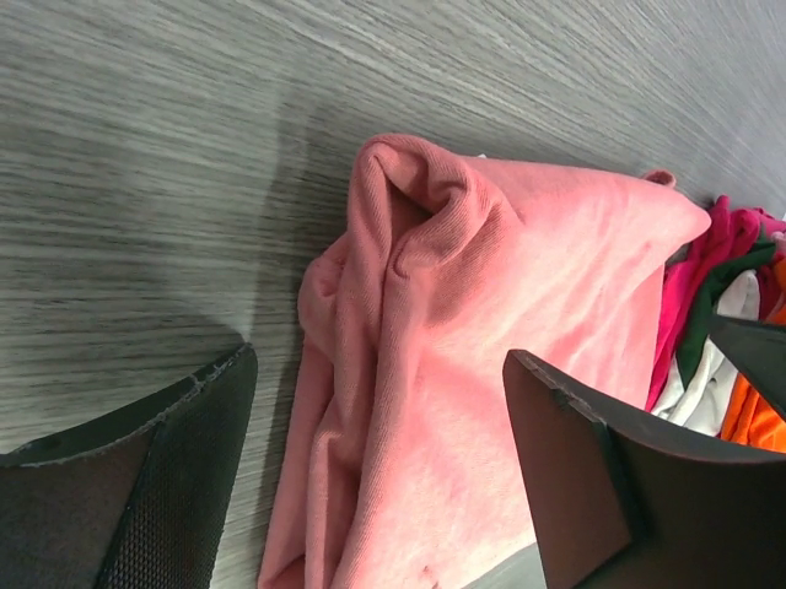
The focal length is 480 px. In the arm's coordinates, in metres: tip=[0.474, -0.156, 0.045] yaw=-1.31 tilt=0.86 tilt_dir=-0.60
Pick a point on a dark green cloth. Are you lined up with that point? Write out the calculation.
Dark green cloth: pixel (759, 257)
Where the gripper would land, going straight down: (383, 356)
Gap right in the image ≈ 0.362 m
Gap up in the image ≈ -0.030 m, after correcting for the viewing angle (in raw pixels, the point is above the landing spot)
Image right, in the arm's axes = (cos(yaw), sin(yaw)) = (cos(-1.31), sin(-1.31)) = (0.258, -0.966)
Image up, in the arm's axes = (-sin(yaw), cos(yaw)) = (0.966, 0.258)
Move = gap right · image right + gap up · image up = 0.362 · (0.258, -0.966) + (-0.030) · (0.966, 0.258) = (0.064, -0.357) m
Goal = tip + move = (0.474, -0.156) + (0.064, -0.357) = (0.538, -0.513) m
Length of the move = √(0.064² + (-0.357)²) = 0.363 m
Lined up (within 0.02 m)? 0.363 ≥ 0.02, so no
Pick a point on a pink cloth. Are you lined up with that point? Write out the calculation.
Pink cloth: pixel (464, 260)
Where the gripper would land, going straight down: (383, 356)
Gap right in the image ≈ 0.024 m
Gap up in the image ≈ 0.029 m
Image right, in the arm's axes = (cos(yaw), sin(yaw)) = (cos(-1.31), sin(-1.31)) = (0.258, -0.966)
Image up, in the arm's axes = (-sin(yaw), cos(yaw)) = (0.966, 0.258)
Move = gap right · image right + gap up · image up = 0.024 · (0.258, -0.966) + 0.029 · (0.966, 0.258) = (0.034, -0.016) m
Goal = tip + move = (0.474, -0.156) + (0.034, -0.016) = (0.508, -0.172) m
Length of the move = √(0.034² + (-0.016)²) = 0.038 m
Lined up (within 0.02 m)? 0.038 ≥ 0.02, so no
